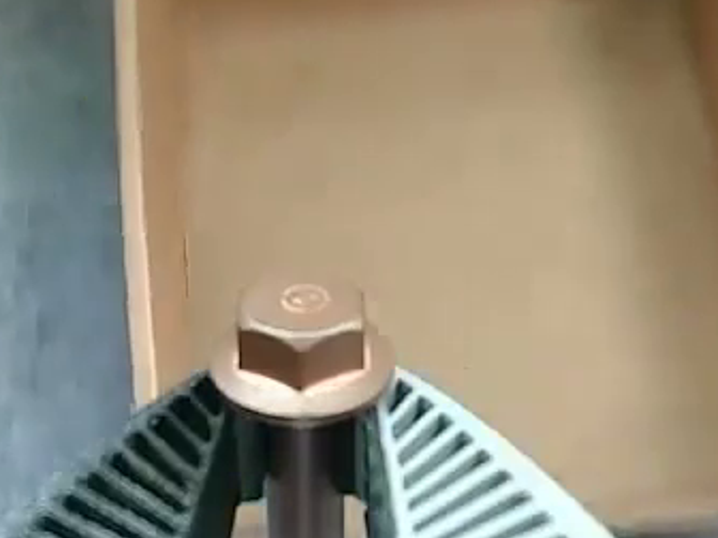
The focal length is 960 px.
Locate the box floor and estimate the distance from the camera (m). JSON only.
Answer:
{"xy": [475, 210], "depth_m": 0.295}

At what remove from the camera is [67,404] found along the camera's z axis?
280 millimetres

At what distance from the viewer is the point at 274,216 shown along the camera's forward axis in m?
0.294

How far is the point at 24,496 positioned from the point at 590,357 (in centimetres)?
16.5

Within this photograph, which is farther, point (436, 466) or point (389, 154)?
point (389, 154)

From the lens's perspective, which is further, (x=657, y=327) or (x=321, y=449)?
(x=657, y=327)

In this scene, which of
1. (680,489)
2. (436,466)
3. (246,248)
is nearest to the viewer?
(436,466)

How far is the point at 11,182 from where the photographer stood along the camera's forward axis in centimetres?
30.1

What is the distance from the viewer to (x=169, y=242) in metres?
0.269

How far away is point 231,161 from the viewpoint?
300 millimetres

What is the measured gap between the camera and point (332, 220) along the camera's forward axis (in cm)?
29.5

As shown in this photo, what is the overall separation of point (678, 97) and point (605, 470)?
0.122 metres

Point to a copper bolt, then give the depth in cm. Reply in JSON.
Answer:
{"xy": [306, 353], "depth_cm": 10.0}

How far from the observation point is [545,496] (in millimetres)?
91

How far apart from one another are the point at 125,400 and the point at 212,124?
0.090 metres

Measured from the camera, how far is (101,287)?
29.1 centimetres

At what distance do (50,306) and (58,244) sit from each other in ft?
0.065

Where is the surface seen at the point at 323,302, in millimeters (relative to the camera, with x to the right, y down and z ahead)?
(-4, 4, 105)

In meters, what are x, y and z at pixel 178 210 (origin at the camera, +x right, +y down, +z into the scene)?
(-0.054, -0.018, 0.285)
